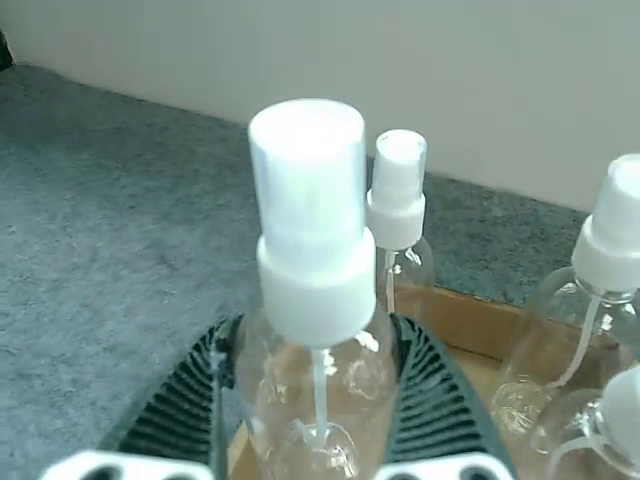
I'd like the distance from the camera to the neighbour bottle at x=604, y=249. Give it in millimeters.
Approx. 139 millimeters.
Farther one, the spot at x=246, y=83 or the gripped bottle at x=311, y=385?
The spot at x=246, y=83.
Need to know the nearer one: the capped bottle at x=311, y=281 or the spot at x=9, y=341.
The capped bottle at x=311, y=281.
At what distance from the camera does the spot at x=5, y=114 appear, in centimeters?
Approx. 47.6 centimeters.
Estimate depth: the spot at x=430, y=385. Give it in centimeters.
Approx. 9.4 centimeters.
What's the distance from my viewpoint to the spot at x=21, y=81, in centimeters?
Approx. 53.9 centimeters.
